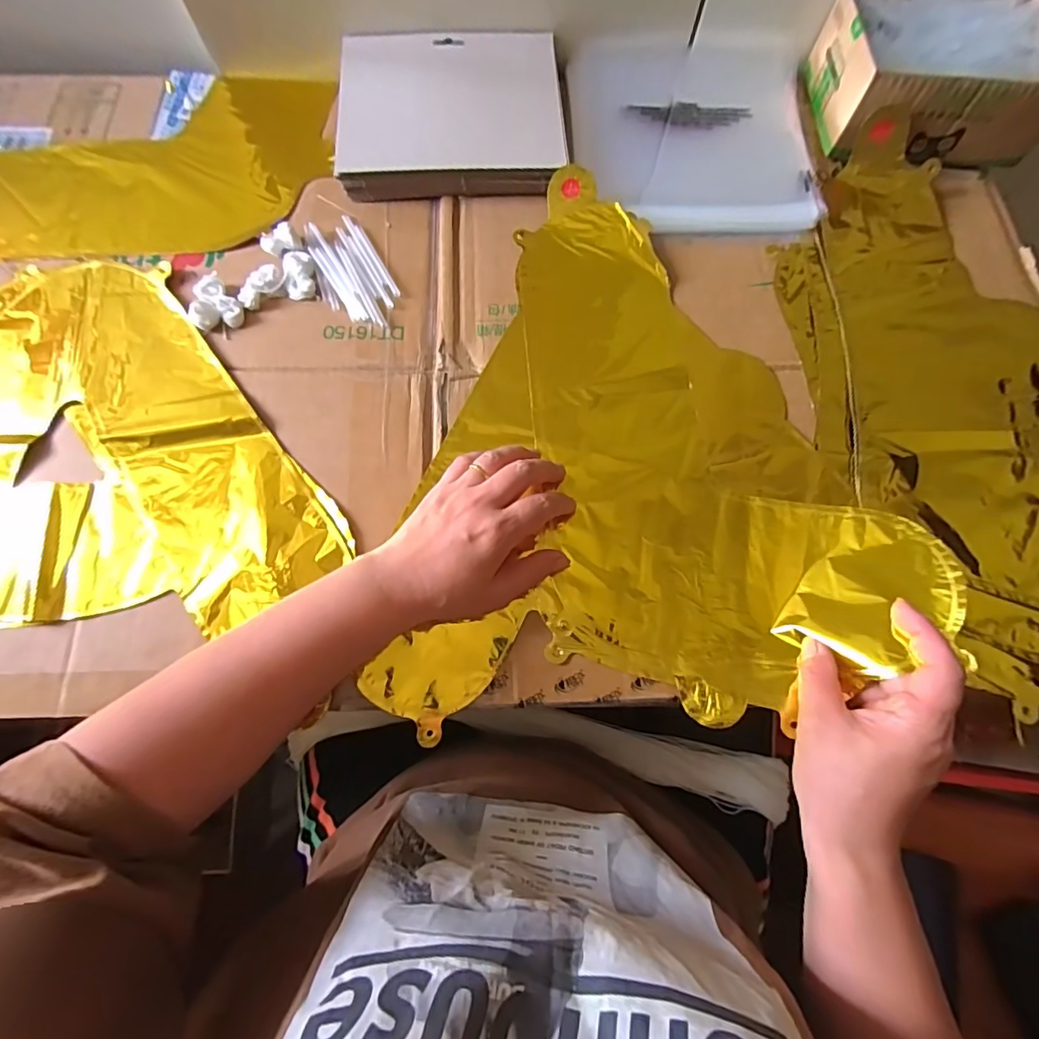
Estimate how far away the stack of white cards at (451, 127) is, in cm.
45.3
